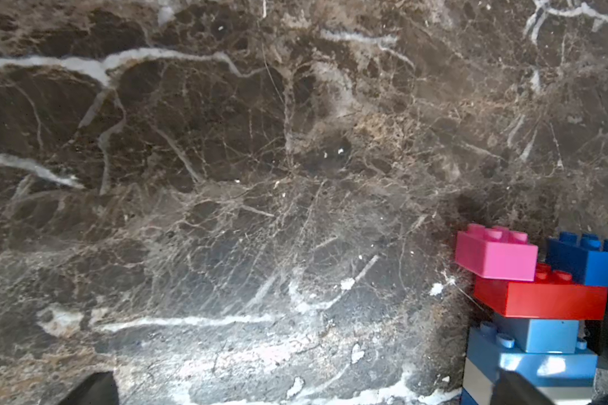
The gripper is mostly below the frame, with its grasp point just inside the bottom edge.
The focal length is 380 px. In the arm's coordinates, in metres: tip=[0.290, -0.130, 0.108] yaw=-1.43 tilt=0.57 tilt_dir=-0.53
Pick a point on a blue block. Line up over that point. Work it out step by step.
Blue block: at (597, 261)
Going straight down, the gripper lands at: (230, 284)
Error right in the image ~ 0.205 m
Error up in the image ~ 0.002 m
Image right, in the arm's axes = (cos(yaw), sin(yaw)) = (cos(-1.43), sin(-1.43)) = (0.140, -0.990)
Image up, in the arm's axes = (-sin(yaw), cos(yaw)) = (0.990, 0.140)
Move = error right * image right + error up * image up = 0.205 * (0.140, -0.990) + 0.002 * (0.990, 0.140) = (0.031, -0.203) m
New position = tip + move = (0.290, -0.130) + (0.031, -0.203) = (0.321, -0.333) m
Length of the move = sqrt(0.031**2 + (-0.203)**2) = 0.205 m
Lined up already (within 0.02 m)? 0.205 >= 0.02, so no
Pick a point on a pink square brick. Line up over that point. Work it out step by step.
Pink square brick: at (496, 252)
Going straight down, the gripper lands at: (230, 284)
Error right in the image ~ 0.144 m
Error up in the image ~ 0.009 m
Image right, in the arm's axes = (cos(yaw), sin(yaw)) = (cos(-1.43), sin(-1.43)) = (0.140, -0.990)
Image up, in the arm's axes = (-sin(yaw), cos(yaw)) = (0.990, 0.140)
Move = error right * image right + error up * image up = 0.144 * (0.140, -0.990) + 0.009 * (0.990, 0.140) = (0.029, -0.141) m
New position = tip + move = (0.290, -0.130) + (0.029, -0.141) = (0.319, -0.271) m
Length of the move = sqrt(0.029**2 + (-0.141)**2) = 0.144 m
Lined up already (within 0.02 m)? 0.144 >= 0.02, so no
